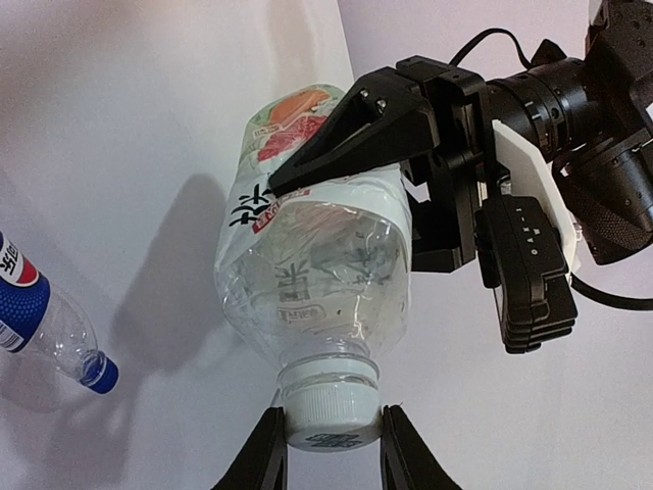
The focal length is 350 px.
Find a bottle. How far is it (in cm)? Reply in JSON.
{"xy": [313, 260], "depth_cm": 11.2}
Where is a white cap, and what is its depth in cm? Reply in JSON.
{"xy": [332, 408], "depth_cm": 8.5}
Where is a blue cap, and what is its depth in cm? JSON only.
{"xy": [107, 380], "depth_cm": 22.1}
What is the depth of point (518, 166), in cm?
12.8
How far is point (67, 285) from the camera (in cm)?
22.3
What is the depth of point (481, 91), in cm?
12.4
